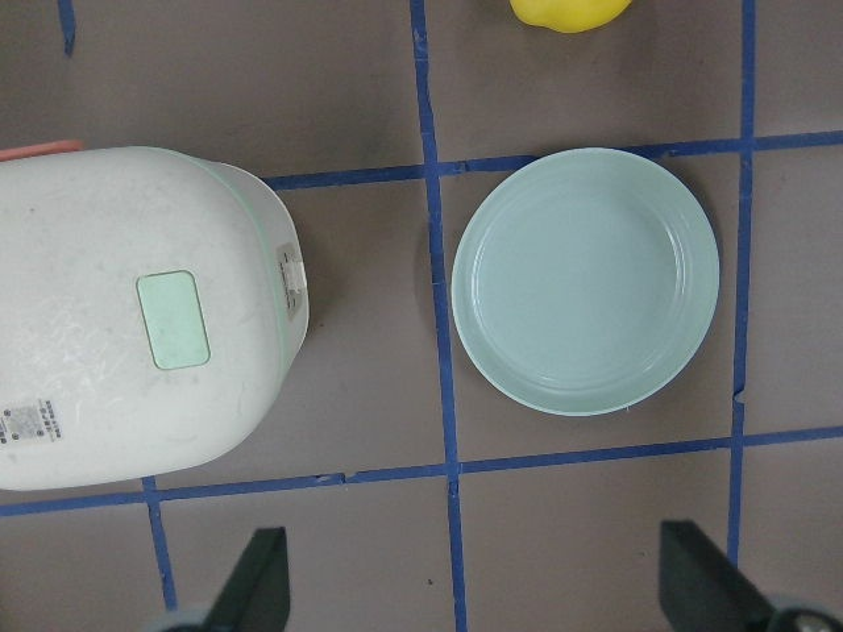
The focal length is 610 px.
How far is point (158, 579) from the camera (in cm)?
51.3
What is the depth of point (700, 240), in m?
0.45
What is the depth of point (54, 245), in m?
0.27
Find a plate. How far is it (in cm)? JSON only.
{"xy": [586, 279], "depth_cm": 46.5}
